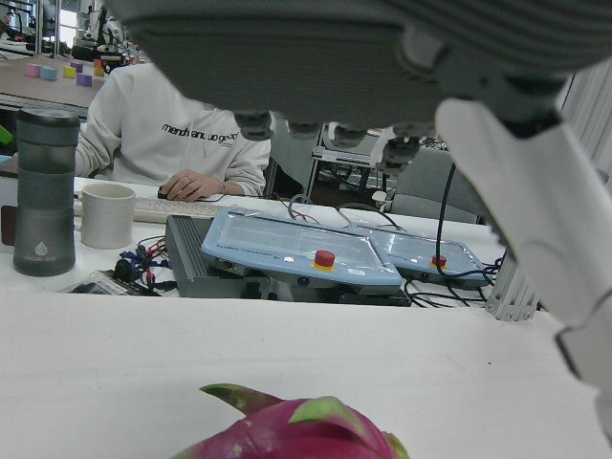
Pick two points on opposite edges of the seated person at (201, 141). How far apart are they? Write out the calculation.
Physical size ≈ 55.1 cm
Endpoints: (88, 112), (266, 158)
Apparent size = sqrt((266 - 88)^2 + (158 - 112)^2) = 184 px
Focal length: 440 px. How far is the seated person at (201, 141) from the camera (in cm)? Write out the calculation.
Depth = focal length * physical size / apparent size = 440 * 55.1 / 184 = 131.8 cm
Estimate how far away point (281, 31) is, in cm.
7.5
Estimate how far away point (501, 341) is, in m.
0.570
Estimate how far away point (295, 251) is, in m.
0.673
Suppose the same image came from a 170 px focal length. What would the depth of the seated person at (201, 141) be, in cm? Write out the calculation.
Depth = focal length * physical size / apparent size = 170 * 55.1 / 184 = 50.9 cm
